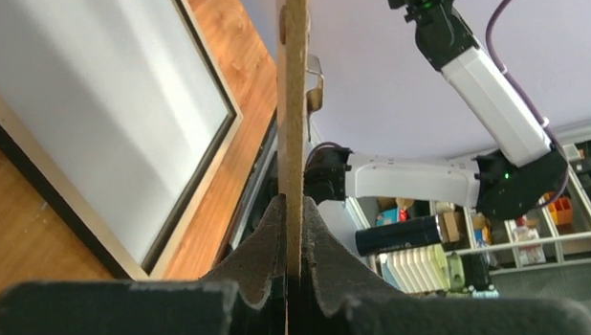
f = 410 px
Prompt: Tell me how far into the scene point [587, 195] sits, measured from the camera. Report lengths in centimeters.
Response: 411.5 cm.

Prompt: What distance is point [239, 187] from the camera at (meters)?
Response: 0.646 m.

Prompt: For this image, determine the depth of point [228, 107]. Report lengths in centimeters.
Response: 64.1 cm.

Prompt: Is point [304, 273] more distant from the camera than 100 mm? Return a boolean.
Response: False

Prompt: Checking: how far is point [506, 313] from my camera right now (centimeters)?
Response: 3.3 cm.

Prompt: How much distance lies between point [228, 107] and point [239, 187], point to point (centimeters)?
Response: 12.5 cm.

